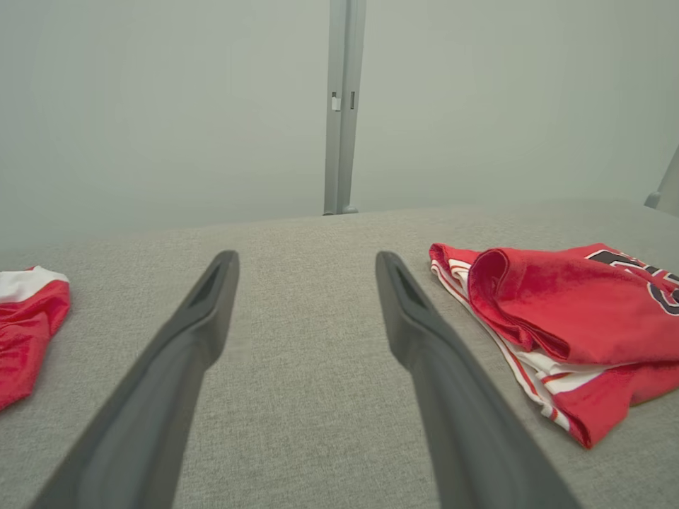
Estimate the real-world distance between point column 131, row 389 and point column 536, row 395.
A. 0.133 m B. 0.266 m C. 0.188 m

B

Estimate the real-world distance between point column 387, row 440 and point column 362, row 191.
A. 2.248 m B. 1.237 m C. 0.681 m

C

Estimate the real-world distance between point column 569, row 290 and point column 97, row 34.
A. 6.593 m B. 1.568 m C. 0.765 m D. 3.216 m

C

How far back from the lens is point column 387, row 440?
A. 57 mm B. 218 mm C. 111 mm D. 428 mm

B

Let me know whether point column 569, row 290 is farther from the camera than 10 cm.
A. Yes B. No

A

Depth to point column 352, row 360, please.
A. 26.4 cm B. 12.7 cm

A

